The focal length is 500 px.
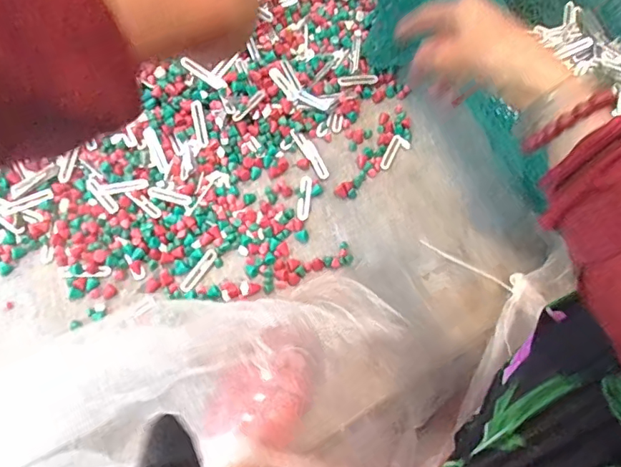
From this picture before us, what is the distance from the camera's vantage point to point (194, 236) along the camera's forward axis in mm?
616

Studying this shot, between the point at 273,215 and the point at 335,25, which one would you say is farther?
the point at 335,25

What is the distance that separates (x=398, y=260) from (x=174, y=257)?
269 millimetres

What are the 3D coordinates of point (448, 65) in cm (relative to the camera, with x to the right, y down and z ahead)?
(9.7, -11.9, 35.5)

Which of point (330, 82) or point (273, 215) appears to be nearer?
point (273, 215)

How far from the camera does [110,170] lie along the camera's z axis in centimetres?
63.4

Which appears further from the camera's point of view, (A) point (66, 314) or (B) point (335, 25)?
(B) point (335, 25)

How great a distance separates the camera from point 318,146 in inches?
26.34

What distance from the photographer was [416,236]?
23.93 inches

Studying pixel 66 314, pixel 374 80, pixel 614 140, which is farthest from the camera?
pixel 374 80

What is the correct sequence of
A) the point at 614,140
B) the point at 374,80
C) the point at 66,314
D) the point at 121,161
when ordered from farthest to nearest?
the point at 374,80
the point at 121,161
the point at 66,314
the point at 614,140

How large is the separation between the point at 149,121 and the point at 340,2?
0.334m

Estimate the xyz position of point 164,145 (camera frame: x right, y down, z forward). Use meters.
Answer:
(-0.188, -0.113, 0.650)

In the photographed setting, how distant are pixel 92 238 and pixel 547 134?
511 millimetres

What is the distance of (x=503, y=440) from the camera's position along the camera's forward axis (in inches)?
15.26

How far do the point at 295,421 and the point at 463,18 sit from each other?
358 millimetres

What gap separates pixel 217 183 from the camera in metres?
0.644

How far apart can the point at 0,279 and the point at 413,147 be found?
53.5 cm

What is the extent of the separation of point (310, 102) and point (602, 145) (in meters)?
0.455

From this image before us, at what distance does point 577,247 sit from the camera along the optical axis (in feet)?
0.994

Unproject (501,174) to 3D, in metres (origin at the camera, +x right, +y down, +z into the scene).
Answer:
(0.243, -0.075, 0.639)

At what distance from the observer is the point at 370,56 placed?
713 millimetres

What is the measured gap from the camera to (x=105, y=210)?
0.621m
